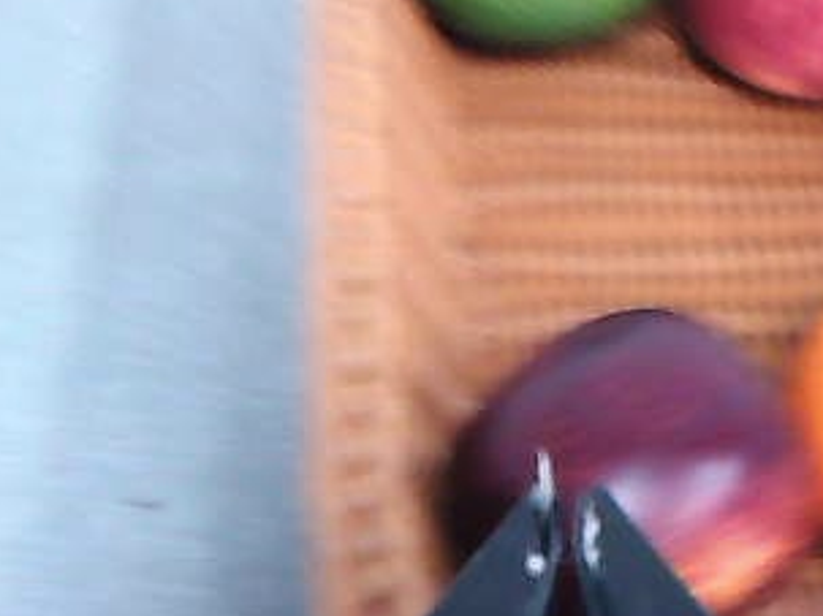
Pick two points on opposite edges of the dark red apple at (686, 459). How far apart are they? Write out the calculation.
True size ≈ 6.0 cm
Edges: (482, 410), (809, 489)
Apparent size = √((809 − 482)² + (489 − 410)²) = 336 px
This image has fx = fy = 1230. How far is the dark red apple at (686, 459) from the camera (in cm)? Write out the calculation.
Distance = focal length × true size / apparent size = 1230 × 6.0 / 336 = 22.0 cm
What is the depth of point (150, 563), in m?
0.258
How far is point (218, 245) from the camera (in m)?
0.319
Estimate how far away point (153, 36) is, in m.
0.370
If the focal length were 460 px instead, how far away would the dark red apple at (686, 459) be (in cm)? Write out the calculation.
Distance = focal length × true size / apparent size = 460 × 6.0 / 336 = 8.2 cm
